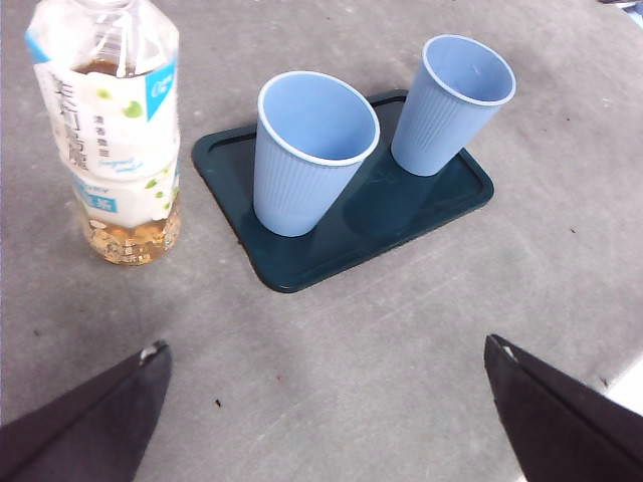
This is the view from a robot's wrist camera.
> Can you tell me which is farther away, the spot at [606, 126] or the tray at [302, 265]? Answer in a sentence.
Seen from the camera, of the spot at [606, 126] and the tray at [302, 265] the further one is the spot at [606, 126].
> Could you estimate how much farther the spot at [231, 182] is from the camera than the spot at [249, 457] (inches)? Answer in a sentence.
How much farther the spot at [231, 182] is than the spot at [249, 457] from the camera: 3.8 in.
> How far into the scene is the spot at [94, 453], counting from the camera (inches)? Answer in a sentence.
Looking through the camera, the spot at [94, 453] is about 3.5 in away.
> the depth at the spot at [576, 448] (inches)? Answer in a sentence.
The spot at [576, 448] is at a depth of 3.3 in.
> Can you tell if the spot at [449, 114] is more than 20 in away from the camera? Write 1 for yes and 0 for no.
0
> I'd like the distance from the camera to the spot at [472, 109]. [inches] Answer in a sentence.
The spot at [472, 109] has a depth from the camera of 14.4 in.
